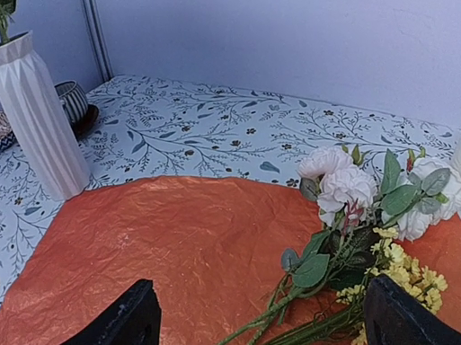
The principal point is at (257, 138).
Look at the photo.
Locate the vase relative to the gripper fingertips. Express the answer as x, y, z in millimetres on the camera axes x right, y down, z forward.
(-282, -95, 215)
